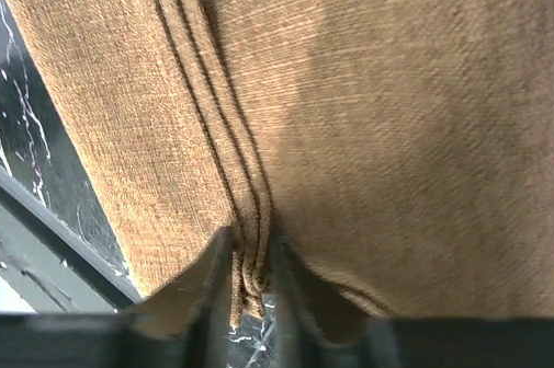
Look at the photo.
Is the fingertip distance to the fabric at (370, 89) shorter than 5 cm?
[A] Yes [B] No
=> B
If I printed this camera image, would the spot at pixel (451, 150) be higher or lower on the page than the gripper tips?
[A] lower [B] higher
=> B
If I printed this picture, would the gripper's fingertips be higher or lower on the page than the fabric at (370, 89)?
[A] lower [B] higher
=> A
